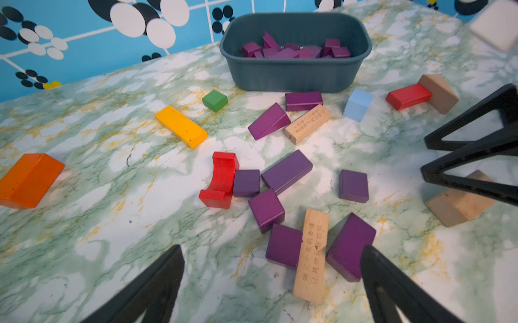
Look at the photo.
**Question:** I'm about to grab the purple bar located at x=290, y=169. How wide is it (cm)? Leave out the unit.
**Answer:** 3.2

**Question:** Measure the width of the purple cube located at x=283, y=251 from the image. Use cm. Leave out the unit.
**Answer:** 3.0

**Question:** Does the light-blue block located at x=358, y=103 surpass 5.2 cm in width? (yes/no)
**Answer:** No.

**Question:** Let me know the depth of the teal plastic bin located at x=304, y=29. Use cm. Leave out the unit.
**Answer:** 37.3

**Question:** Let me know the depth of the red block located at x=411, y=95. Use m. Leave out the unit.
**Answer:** 0.289

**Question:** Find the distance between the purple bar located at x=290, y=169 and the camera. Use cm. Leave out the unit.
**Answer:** 22.8

